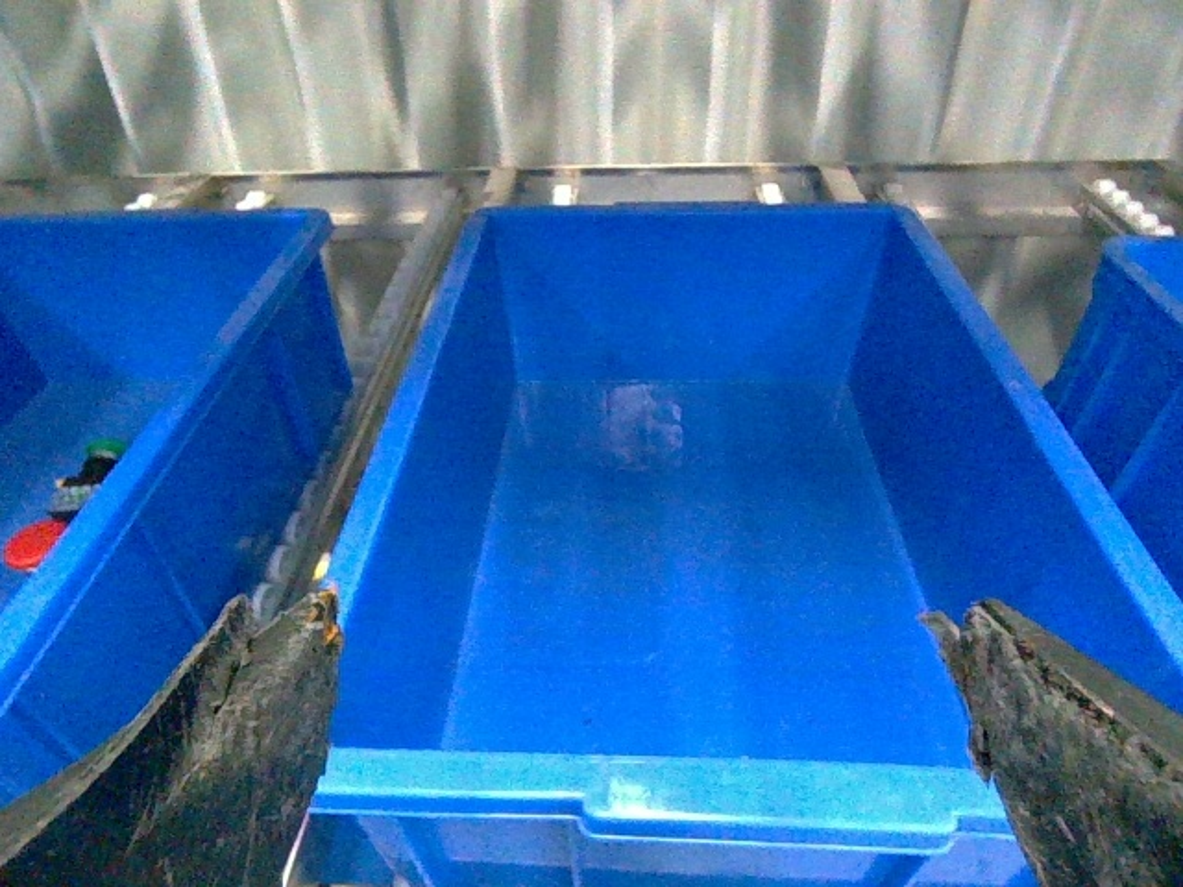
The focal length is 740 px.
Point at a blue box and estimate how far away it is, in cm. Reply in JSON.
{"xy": [695, 448], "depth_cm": 65.9}
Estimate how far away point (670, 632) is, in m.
0.507
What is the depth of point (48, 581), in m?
0.326
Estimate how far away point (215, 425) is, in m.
0.463
